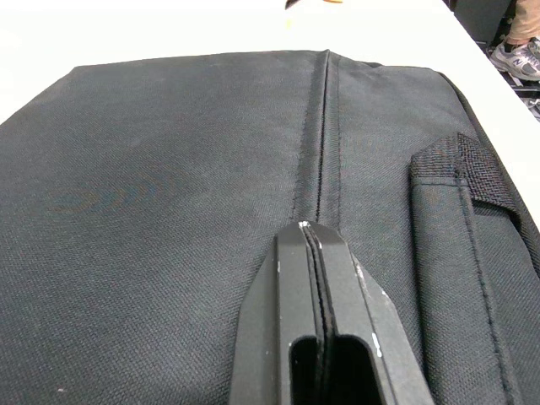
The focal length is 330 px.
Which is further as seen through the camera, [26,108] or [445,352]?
[26,108]

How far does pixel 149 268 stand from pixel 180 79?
0.135 m

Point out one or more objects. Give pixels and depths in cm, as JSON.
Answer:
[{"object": "flat handle strap", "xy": [463, 164], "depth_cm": 13.6}]

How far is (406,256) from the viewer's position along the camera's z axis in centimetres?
10.8

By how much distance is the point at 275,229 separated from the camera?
0.105 metres

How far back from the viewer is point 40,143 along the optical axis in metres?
0.158

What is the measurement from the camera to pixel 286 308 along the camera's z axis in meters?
0.063

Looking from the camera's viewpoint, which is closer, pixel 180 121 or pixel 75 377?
pixel 75 377

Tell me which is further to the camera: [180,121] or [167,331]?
[180,121]

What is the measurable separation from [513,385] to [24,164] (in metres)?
0.188

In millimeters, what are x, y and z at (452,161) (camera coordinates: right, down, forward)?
(76, -17, 138)

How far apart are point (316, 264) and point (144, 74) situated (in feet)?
0.598

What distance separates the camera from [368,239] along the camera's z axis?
11.1cm

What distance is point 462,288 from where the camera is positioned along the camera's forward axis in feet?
0.300

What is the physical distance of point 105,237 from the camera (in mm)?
107

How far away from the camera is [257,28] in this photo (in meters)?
0.353

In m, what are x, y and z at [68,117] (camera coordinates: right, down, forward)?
(-0.105, -0.044, 0.173)

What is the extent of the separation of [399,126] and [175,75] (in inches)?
5.31
